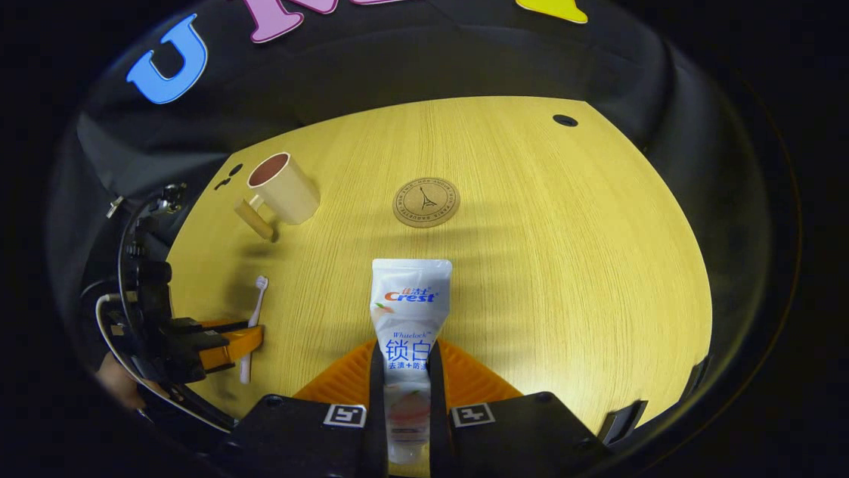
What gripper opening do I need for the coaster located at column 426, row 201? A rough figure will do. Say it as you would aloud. Nine centimetres.
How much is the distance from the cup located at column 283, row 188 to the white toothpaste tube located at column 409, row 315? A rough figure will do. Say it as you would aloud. Twenty-seven centimetres.
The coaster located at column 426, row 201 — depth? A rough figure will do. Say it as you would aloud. Thirty-two centimetres.
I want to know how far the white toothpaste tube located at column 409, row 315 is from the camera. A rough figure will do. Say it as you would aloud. Thirteen centimetres.
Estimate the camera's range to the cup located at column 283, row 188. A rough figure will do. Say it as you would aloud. Thirty centimetres.
